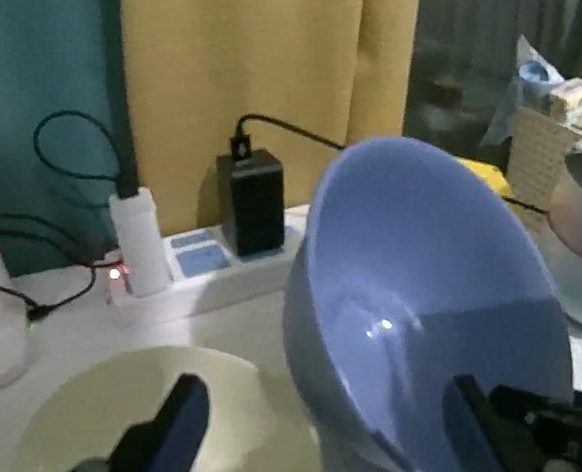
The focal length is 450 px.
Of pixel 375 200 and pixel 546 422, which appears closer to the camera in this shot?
pixel 546 422

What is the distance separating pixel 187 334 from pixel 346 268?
0.379 feet

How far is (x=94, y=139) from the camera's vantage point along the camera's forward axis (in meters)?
0.320

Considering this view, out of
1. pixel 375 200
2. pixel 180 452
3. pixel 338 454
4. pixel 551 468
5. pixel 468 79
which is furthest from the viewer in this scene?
pixel 468 79

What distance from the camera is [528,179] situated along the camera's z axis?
37.8 cm

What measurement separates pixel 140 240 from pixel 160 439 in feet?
0.628

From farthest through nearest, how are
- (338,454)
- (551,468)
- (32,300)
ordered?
1. (32,300)
2. (338,454)
3. (551,468)

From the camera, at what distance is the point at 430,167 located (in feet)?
0.730

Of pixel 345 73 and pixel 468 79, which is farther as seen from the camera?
pixel 468 79

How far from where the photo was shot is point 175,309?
0.290 m

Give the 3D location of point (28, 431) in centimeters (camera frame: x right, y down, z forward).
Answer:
(-10.4, 7.3, 13.8)

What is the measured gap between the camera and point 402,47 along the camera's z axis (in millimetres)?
322

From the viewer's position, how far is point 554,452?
0.390 feet

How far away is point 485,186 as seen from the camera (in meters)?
0.227

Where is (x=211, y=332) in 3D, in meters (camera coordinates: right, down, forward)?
(-0.052, 0.063, 0.284)

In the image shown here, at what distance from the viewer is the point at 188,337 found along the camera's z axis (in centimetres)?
27.8

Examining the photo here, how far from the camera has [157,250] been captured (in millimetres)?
270

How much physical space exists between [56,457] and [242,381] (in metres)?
0.086

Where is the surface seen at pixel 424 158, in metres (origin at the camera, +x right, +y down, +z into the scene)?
(0.067, -0.040, 0.218)

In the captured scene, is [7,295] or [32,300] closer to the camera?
[7,295]

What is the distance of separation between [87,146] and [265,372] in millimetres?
244

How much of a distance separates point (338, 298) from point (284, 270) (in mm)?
84

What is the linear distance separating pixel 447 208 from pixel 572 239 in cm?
9.1
